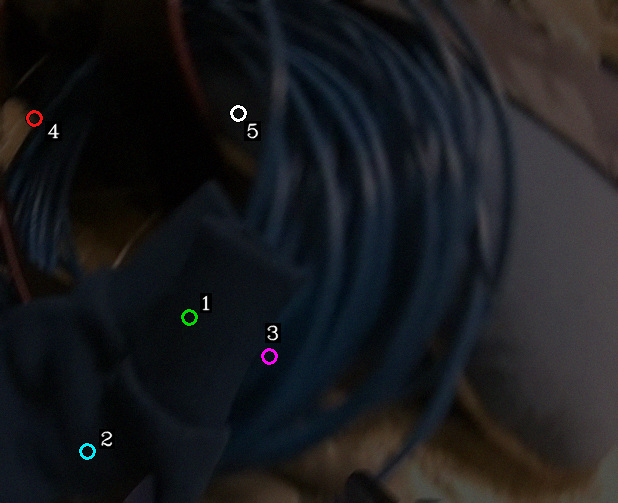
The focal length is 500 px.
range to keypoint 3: 17 cm.
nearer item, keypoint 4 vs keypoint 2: Keypoint 2.
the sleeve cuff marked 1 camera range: 14 cm.
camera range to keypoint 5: 23 cm.
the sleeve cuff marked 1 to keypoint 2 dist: 6 cm.
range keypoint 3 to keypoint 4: 22 cm.
